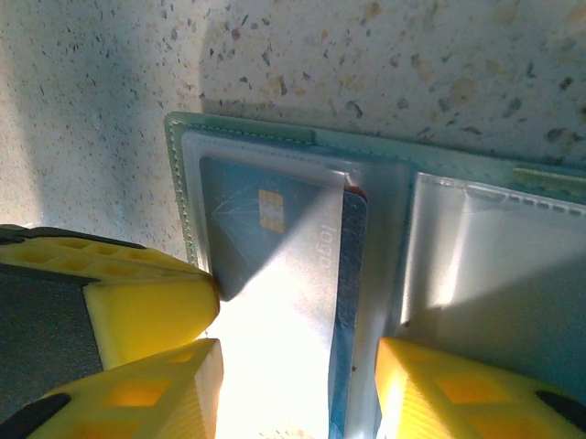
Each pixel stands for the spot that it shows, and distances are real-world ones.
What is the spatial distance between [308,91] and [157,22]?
65mm

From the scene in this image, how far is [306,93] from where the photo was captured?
88 millimetres

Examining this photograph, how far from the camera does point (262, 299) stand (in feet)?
0.358

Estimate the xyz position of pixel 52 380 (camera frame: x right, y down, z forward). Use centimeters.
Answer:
(-6.3, 4.1, 9.2)

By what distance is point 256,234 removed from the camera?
0.100 meters

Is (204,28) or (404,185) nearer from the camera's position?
(404,185)

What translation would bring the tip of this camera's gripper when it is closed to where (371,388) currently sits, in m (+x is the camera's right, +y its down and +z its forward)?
(0.019, 0.010, 0.002)

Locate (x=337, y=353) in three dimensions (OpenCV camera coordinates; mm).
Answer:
(12, 35, 96)

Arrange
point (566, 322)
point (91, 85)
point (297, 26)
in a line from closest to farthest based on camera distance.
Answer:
point (566, 322) < point (297, 26) < point (91, 85)

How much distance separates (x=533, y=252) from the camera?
0.207ft

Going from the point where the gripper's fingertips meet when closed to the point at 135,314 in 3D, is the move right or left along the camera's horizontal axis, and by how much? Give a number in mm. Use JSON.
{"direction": "left", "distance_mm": 45}

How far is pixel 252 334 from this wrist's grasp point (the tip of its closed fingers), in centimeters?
3.2

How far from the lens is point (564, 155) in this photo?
0.059m

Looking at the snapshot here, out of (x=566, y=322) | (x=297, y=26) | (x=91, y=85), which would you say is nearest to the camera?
(x=566, y=322)

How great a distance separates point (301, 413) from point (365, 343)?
0.151ft

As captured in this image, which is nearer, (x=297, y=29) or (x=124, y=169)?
(x=297, y=29)

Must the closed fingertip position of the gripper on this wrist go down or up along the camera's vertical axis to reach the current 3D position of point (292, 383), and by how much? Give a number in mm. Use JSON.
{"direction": "down", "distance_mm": 17}

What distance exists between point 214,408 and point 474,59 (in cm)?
9.3

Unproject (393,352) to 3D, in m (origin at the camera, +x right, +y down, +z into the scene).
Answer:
(0.022, 0.029, 0.080)

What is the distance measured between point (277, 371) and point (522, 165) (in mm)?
94

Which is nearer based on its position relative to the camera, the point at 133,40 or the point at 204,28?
the point at 204,28

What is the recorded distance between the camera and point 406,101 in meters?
0.073

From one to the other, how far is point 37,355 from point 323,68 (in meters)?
0.100

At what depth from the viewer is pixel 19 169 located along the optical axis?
0.299 meters

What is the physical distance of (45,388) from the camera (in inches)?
3.61

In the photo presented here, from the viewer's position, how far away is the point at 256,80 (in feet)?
0.316

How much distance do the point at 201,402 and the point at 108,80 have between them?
0.136m
